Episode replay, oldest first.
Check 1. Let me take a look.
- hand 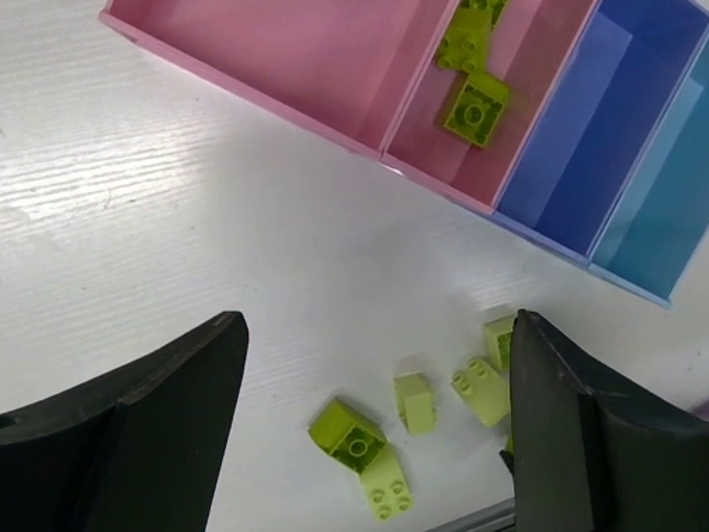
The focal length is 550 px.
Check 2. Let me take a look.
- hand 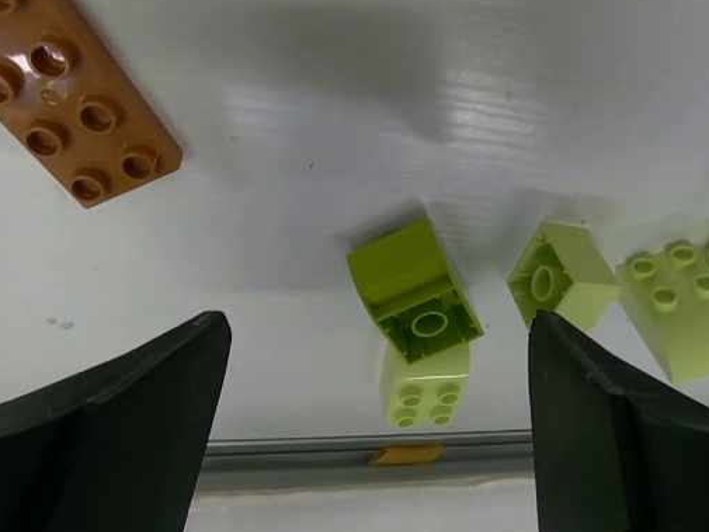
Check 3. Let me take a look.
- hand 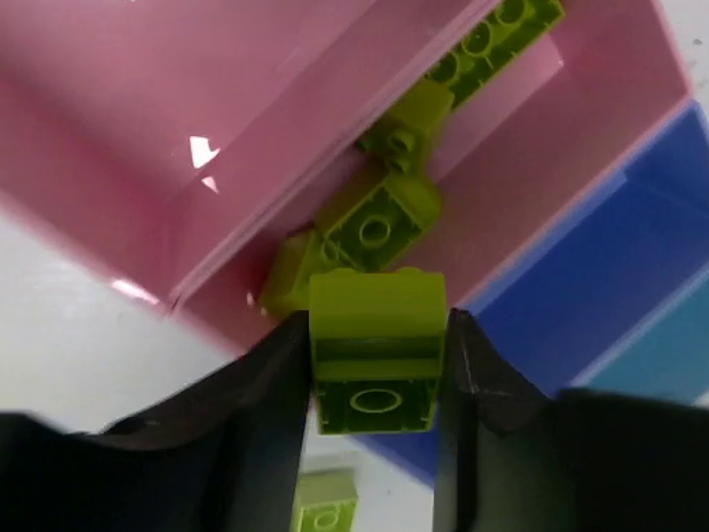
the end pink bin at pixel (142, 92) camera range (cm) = 19.3
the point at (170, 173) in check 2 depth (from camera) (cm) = 15.7
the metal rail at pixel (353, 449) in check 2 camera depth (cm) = 29.9
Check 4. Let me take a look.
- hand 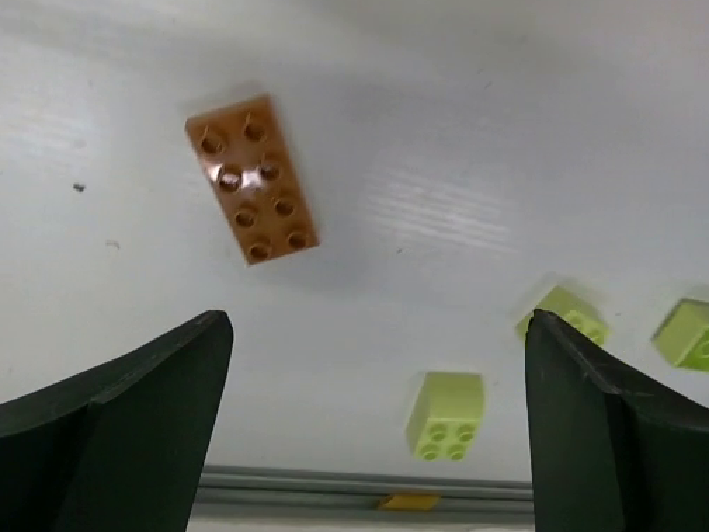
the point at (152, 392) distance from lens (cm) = 10.9
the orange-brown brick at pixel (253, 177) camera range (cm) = 20.9
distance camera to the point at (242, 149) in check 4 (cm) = 20.3
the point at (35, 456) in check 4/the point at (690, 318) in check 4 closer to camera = point at (35, 456) in check 4
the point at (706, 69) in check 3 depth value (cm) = 25.9
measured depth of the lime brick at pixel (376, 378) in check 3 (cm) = 13.1
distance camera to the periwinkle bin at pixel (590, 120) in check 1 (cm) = 38.8
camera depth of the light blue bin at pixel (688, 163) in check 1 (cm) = 38.6
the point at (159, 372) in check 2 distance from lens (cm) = 11.3
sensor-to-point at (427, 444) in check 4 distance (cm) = 29.7
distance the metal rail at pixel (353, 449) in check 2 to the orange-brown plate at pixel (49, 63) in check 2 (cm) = 23.4
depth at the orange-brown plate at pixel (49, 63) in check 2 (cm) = 13.2
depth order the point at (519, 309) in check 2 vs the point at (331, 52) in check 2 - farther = point at (519, 309) in check 2
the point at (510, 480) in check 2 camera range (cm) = 32.8
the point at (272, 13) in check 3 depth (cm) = 19.3
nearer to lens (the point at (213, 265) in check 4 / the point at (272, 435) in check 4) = point at (213, 265) in check 4
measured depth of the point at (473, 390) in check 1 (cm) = 39.4
